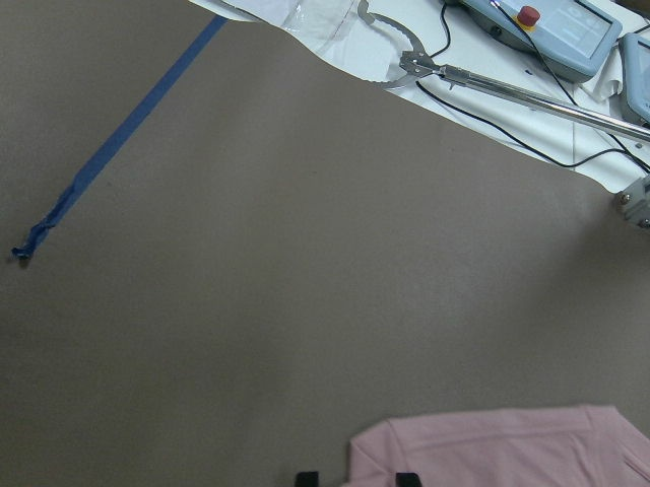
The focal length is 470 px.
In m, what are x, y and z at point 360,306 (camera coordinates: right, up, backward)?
(0.021, -0.036, -0.283)

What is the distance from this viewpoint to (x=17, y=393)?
21.2 cm

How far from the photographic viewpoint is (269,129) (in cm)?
33.6

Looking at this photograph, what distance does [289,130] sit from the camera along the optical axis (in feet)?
1.118

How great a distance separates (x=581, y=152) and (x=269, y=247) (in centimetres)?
50.1

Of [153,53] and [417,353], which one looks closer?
[417,353]

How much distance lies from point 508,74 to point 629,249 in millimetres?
366

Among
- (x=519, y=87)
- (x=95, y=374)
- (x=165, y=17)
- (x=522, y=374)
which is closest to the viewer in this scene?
(x=95, y=374)

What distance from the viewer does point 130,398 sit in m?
0.224

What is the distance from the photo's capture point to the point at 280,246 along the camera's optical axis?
11.40 inches

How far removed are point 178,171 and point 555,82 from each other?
59.6 centimetres

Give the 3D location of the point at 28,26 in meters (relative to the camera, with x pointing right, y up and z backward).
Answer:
(-0.204, 0.151, -0.323)

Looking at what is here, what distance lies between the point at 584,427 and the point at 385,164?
0.699 feet

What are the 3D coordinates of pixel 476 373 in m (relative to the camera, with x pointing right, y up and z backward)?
(0.090, -0.076, -0.282)

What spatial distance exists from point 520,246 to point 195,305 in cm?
23.3

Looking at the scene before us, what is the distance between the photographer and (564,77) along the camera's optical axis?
0.676 meters

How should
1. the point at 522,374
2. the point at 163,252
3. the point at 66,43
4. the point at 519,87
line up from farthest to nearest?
the point at 519,87 > the point at 66,43 > the point at 522,374 > the point at 163,252

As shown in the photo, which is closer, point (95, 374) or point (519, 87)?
point (95, 374)

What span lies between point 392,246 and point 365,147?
0.085 m

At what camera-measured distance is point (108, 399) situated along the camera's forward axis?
0.724ft

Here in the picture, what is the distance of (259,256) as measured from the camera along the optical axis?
11.09 inches

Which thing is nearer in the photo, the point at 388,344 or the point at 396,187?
the point at 388,344

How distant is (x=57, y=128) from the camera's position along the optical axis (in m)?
0.288
